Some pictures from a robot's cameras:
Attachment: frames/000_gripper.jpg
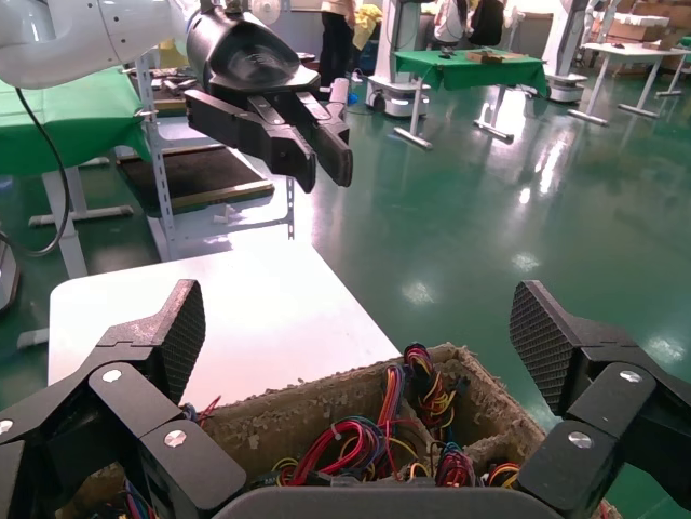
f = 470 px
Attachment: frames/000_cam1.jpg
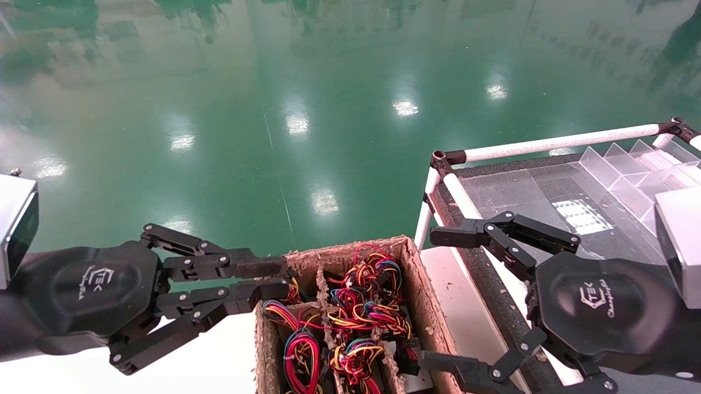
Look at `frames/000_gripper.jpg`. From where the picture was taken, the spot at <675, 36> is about 560 centimeters away.
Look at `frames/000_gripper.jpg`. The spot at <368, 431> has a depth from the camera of 40 centimeters.
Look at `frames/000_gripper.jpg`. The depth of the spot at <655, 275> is 234 centimeters.
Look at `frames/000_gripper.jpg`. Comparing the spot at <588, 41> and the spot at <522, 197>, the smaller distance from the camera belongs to the spot at <522, 197>.
